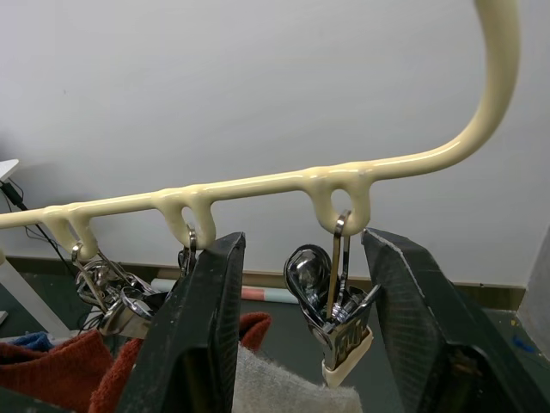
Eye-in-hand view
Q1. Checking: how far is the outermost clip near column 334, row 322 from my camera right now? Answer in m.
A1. 0.100

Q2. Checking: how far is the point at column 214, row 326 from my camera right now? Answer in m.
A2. 0.062

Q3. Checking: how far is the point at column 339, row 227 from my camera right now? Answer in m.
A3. 0.095

